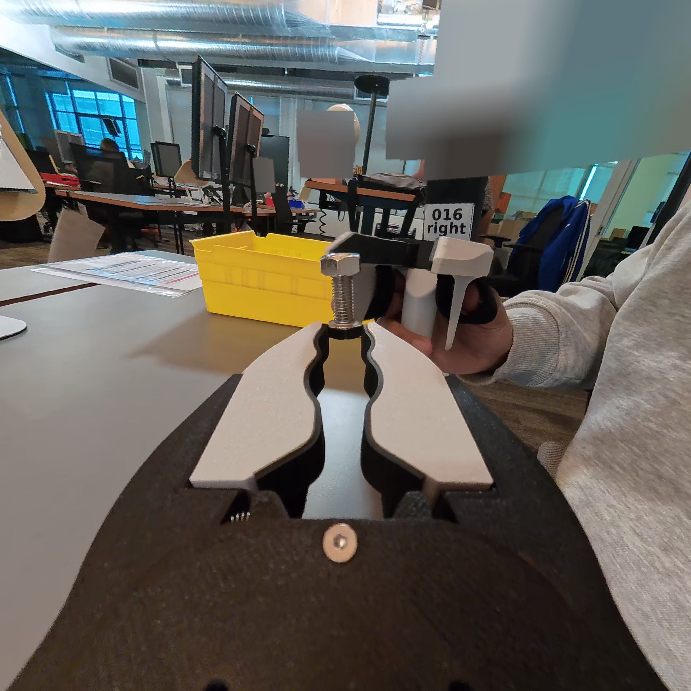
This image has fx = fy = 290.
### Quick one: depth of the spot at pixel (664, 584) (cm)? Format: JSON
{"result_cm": 12}

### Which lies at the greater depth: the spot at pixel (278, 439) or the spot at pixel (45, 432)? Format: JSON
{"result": "spot at pixel (45, 432)"}

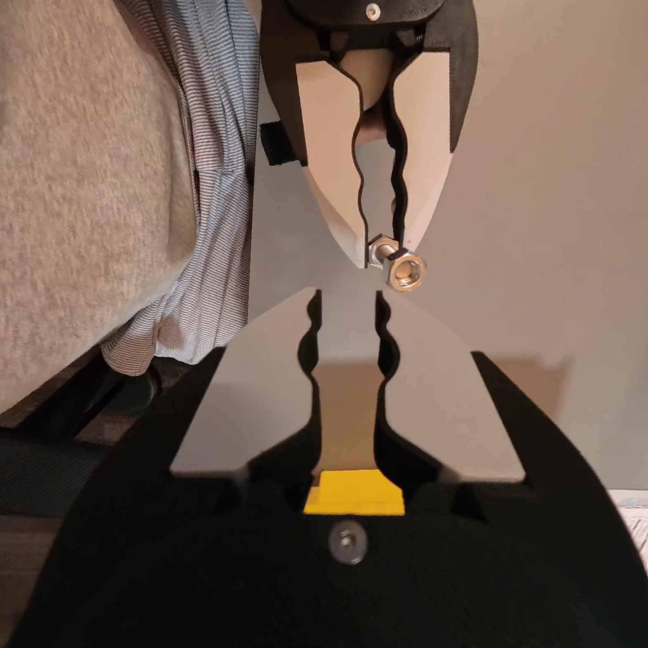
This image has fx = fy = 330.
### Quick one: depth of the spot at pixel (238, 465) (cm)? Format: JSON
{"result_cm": 7}

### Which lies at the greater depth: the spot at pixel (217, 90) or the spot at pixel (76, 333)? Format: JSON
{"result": "spot at pixel (217, 90)"}

